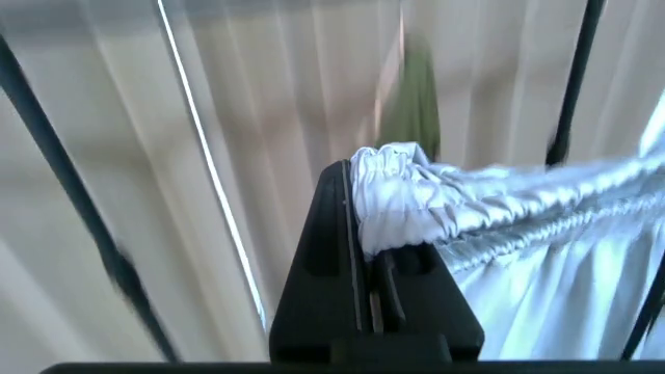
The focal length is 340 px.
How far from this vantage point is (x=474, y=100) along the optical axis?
73.5 cm

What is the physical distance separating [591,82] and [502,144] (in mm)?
260

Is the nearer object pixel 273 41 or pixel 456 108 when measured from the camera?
pixel 273 41

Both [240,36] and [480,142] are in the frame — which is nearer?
[240,36]

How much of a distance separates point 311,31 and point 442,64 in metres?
0.282

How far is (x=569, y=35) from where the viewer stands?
0.736 m

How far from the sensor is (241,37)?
52.2 cm

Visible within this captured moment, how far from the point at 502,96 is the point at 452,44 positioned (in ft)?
0.640

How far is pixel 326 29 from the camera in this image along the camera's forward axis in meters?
0.545

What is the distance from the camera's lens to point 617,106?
881mm

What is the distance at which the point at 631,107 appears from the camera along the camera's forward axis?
2.944 ft

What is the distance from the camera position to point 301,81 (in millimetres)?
577

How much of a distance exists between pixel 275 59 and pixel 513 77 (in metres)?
0.526

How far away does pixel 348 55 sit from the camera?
1.915ft

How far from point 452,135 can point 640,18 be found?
49.4cm

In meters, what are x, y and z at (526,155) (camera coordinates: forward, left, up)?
(0.870, -0.504, 0.079)

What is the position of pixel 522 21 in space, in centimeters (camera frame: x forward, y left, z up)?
(67.2, -38.2, 32.8)

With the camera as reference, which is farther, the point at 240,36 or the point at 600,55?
the point at 600,55

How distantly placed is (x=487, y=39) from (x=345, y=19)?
1.028 ft

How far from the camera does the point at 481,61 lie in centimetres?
69.3

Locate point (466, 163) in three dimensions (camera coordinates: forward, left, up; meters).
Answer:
(0.822, -0.329, 0.054)
